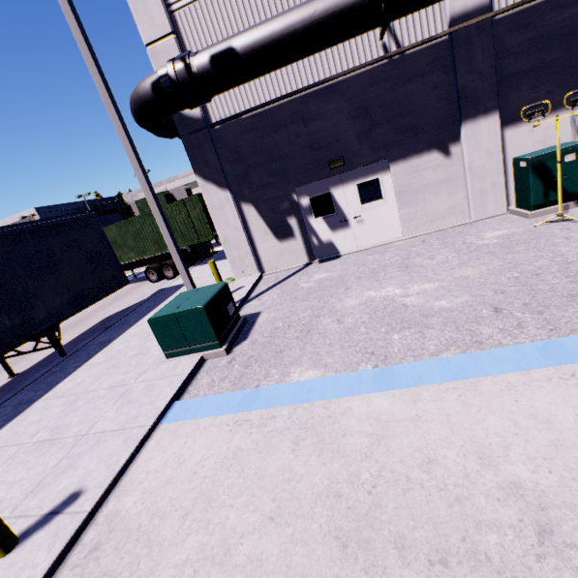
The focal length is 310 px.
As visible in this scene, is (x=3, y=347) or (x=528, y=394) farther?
(x=3, y=347)

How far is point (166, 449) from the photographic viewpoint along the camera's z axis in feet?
13.8

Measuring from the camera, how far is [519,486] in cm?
251

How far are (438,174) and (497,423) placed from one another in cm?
817

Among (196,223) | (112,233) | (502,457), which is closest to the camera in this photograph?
(502,457)

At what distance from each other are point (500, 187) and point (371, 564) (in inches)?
392

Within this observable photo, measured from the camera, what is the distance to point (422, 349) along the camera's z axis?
14.9 feet

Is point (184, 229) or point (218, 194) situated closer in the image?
point (218, 194)

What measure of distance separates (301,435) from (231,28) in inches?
413

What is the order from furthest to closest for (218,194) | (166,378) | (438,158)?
(218,194), (438,158), (166,378)

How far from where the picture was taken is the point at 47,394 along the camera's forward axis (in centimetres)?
690

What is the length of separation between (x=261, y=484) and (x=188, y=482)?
0.95 meters

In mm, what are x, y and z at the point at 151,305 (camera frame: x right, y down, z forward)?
(-5103, 604, 11573)

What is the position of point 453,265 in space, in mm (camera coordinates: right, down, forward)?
(3712, -528, 6938)

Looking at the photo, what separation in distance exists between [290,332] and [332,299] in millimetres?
1483

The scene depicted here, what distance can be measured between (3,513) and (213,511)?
2.94 m

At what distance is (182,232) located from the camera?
15.5m

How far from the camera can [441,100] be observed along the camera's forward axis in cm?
853

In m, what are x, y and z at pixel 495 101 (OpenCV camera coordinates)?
(5.53, -5.04, 8.19)

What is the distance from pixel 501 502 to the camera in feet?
8.01

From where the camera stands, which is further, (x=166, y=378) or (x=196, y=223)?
(x=196, y=223)

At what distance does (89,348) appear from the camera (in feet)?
29.8

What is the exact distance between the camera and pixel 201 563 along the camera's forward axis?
2730 millimetres
